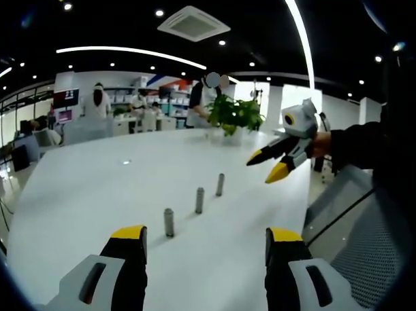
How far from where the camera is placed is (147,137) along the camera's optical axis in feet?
3.269

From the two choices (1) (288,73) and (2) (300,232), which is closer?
(2) (300,232)

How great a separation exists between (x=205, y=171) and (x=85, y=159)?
0.554 meters

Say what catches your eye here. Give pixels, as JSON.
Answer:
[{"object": "dark sleeve", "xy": [359, 144]}]

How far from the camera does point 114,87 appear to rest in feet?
13.369

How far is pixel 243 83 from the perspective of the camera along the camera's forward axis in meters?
5.228

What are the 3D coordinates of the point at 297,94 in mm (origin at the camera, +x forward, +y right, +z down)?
(4093, 3184, -2214)

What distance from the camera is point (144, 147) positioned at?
0.738 meters

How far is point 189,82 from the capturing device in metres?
5.421

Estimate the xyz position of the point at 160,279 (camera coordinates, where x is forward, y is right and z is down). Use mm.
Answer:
(131, -64, 163)

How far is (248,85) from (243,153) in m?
5.381

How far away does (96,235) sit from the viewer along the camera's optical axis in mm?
170

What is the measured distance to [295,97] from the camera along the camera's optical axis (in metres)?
4.199

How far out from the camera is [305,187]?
0.419 metres

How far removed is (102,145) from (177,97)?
4545 millimetres

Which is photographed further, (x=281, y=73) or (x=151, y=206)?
(x=281, y=73)

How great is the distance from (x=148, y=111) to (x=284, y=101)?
4512 mm
